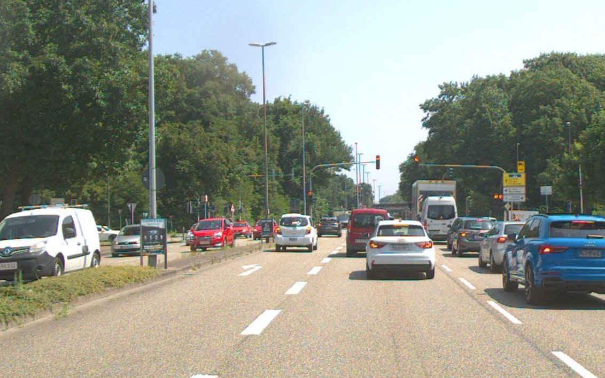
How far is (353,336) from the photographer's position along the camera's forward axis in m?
11.0

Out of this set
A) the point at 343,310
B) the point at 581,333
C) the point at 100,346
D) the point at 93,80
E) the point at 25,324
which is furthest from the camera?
the point at 93,80

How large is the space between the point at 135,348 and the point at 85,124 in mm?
36686

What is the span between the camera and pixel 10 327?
11.9m

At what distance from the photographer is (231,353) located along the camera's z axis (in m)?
9.80

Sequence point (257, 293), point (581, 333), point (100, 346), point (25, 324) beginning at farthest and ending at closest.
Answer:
point (257, 293), point (25, 324), point (581, 333), point (100, 346)

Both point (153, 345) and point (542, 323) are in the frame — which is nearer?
point (153, 345)

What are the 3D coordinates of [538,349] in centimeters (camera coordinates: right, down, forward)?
(276, 180, 987)

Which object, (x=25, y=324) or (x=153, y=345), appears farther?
(x=25, y=324)

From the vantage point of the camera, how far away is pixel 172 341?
10815mm

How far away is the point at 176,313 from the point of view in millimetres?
14035

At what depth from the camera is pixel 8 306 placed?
12343mm

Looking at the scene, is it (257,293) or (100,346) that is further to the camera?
(257,293)

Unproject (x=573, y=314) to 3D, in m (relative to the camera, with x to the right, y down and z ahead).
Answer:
(4.37, 1.94, 13.54)

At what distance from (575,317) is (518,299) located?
2.92 meters

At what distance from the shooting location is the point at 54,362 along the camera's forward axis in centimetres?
926

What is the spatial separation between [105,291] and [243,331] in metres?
5.68

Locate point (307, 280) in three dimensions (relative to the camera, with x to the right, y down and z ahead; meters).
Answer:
(0.11, 2.12, 21.08)

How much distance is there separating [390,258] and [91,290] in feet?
25.4

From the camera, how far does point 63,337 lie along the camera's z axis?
36.7ft

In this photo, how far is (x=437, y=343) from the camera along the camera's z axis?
10585 mm

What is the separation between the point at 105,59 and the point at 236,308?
31756 millimetres

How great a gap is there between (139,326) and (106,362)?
3.01 m
